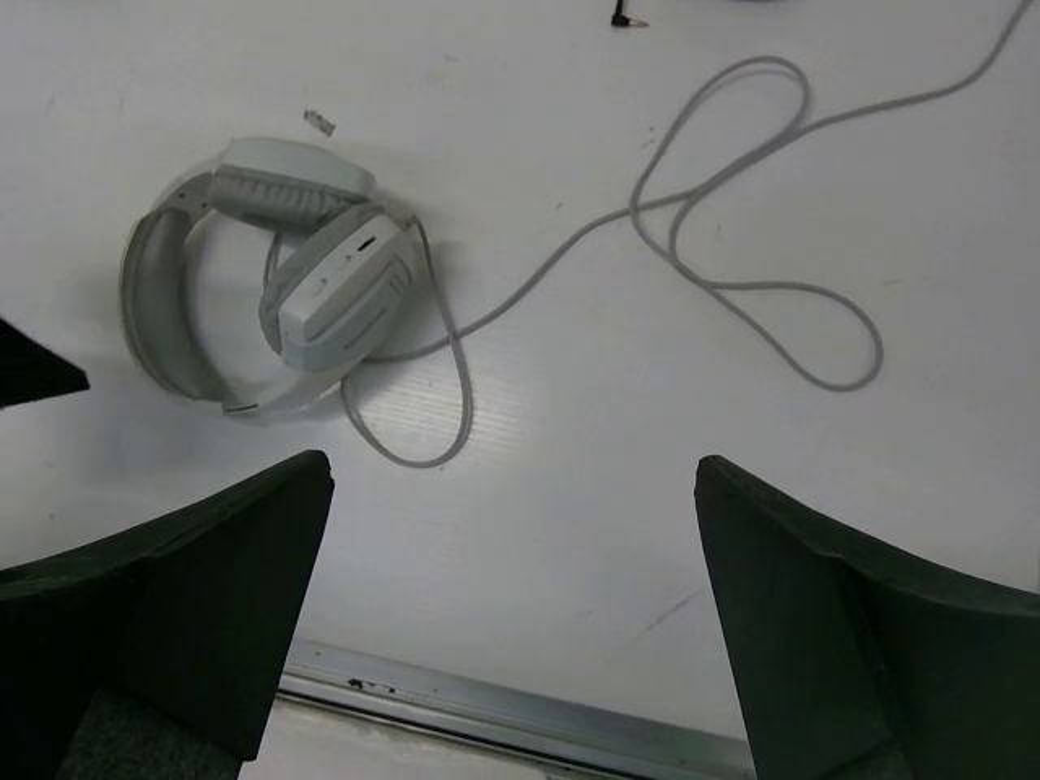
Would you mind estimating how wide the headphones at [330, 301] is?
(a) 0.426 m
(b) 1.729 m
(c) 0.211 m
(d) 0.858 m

c

